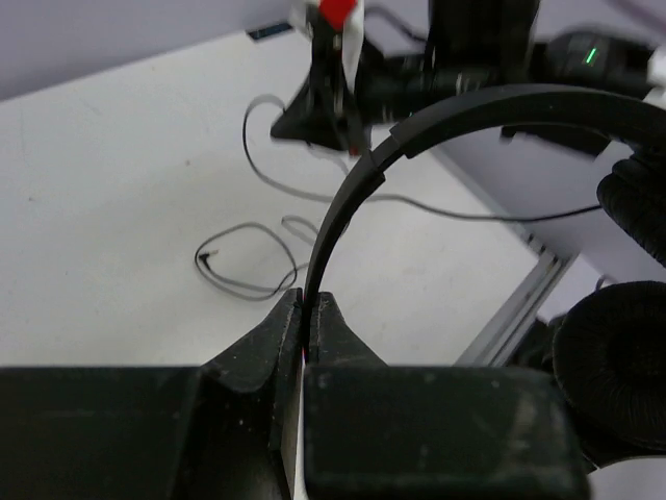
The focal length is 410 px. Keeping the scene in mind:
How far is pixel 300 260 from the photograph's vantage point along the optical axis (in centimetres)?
57.5

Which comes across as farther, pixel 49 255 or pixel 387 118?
pixel 49 255

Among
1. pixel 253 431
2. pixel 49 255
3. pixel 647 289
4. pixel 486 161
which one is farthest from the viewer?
pixel 486 161

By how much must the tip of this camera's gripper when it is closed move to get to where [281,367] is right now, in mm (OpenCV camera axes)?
(-3, 6, -67)

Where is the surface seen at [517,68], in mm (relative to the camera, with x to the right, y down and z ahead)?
(130, -125, 272)

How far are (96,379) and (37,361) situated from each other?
1.655 ft

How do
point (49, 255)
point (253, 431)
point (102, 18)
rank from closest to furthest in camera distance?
point (253, 431)
point (49, 255)
point (102, 18)

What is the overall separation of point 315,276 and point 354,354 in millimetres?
42

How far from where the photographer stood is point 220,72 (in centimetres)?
69.0

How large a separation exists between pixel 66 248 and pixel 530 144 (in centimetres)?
73.1

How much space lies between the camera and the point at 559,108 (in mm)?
103

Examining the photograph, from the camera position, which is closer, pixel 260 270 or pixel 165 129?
pixel 260 270

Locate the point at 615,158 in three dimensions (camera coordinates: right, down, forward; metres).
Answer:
(0.455, -0.149, 0.632)

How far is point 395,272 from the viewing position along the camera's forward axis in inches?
24.06

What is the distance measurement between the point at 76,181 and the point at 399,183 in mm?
480

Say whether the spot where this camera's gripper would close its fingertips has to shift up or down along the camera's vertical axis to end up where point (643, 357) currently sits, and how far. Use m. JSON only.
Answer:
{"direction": "down", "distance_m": 0.025}

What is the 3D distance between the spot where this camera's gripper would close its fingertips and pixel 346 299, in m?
0.423

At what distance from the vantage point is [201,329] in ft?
1.629

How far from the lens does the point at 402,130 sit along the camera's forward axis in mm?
112

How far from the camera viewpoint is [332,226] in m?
0.118

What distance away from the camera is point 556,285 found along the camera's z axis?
2.239 ft

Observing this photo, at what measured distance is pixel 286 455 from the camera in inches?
3.43

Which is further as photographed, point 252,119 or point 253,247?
point 252,119

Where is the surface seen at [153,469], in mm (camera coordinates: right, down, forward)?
(-13, 16, 31)

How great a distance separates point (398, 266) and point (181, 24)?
55.7 cm

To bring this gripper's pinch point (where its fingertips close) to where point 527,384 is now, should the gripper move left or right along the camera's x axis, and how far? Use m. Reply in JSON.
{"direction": "right", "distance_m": 0.022}

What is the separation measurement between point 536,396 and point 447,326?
0.592 m
